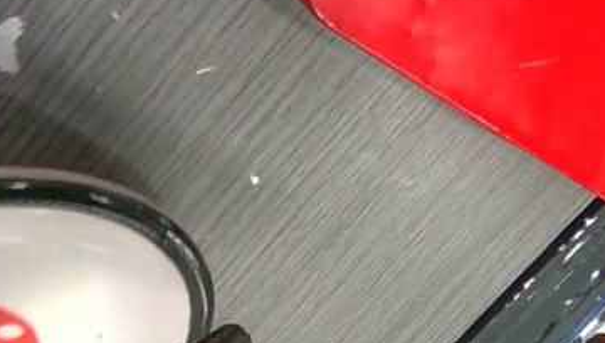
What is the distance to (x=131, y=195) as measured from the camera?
0.492ft

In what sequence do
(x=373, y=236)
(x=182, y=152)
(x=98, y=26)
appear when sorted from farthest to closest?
1. (x=373, y=236)
2. (x=182, y=152)
3. (x=98, y=26)

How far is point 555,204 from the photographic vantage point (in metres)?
0.251

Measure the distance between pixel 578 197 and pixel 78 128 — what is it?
0.177m

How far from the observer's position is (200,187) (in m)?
0.177

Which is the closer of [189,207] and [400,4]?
[400,4]

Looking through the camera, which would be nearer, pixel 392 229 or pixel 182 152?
pixel 182 152

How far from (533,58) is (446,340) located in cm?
13.0

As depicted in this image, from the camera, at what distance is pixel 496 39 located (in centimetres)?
16.9

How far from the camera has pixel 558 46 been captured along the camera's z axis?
179mm

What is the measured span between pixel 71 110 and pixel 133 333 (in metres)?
0.063

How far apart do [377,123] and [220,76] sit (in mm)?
47

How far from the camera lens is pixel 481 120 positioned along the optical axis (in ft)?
0.607

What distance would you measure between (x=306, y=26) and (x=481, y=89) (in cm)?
4.5

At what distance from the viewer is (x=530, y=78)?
18.2 centimetres

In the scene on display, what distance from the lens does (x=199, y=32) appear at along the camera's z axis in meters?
0.156

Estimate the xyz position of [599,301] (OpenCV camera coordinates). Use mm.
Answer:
(134, 58, 308)

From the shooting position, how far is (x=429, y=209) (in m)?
0.220

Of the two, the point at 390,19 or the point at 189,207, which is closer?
the point at 390,19

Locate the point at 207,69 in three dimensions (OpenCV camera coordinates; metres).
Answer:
(-0.019, -0.021, 0.161)

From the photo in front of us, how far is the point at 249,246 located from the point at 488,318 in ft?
0.410

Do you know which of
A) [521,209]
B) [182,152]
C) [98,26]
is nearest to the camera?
[98,26]

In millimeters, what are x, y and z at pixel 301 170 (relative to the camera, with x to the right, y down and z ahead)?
(0, 0, 189)
